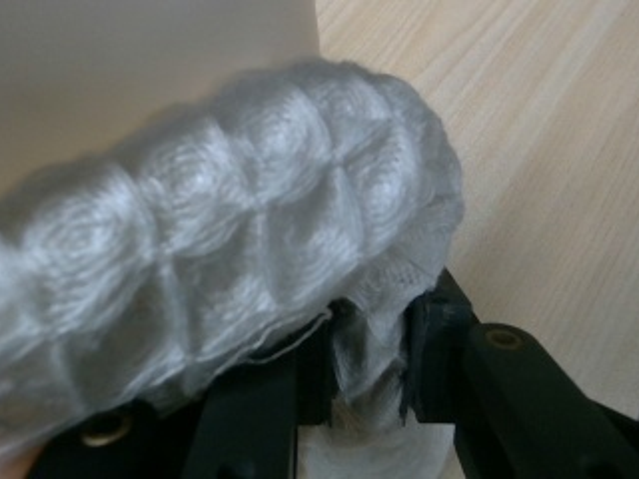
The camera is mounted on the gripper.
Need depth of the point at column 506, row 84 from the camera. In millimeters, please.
180 mm
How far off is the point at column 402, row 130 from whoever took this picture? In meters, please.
0.070 m
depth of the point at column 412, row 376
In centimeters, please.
8.0 cm
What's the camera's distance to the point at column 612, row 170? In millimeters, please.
160 mm
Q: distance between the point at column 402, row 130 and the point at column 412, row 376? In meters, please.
0.044 m
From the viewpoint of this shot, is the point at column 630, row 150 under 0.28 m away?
yes
